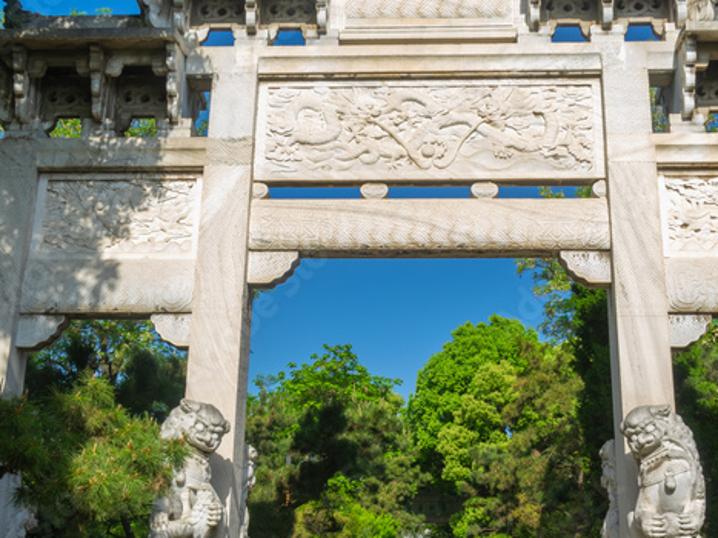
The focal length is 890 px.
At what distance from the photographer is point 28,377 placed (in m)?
12.0

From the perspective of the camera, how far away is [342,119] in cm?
927

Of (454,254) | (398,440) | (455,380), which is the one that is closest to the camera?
(454,254)

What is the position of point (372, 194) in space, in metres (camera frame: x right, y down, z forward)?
(0.15, -0.74, 8.95)

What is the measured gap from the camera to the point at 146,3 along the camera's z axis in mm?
9702

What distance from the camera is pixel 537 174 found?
889cm

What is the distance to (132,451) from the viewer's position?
5578 mm

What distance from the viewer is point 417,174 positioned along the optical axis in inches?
352

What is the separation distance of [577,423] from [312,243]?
737 cm

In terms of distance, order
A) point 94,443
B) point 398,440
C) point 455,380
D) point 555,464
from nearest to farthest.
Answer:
1. point 94,443
2. point 555,464
3. point 398,440
4. point 455,380

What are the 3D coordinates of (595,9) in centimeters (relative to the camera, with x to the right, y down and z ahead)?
(255, -277, 954)

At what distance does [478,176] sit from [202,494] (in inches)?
158

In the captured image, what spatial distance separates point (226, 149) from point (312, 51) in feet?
4.58

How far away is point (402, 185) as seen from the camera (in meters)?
9.02

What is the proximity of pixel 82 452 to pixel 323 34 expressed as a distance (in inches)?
220

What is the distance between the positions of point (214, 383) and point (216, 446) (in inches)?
34.8

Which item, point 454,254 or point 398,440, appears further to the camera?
point 398,440

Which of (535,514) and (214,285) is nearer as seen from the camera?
(214,285)

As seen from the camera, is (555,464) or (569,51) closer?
(569,51)

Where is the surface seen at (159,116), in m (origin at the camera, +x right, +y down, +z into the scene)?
(-2.10, -1.62, 9.68)

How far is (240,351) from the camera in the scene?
852 cm

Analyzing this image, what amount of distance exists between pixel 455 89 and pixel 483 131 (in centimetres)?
56

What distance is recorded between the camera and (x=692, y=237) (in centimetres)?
861
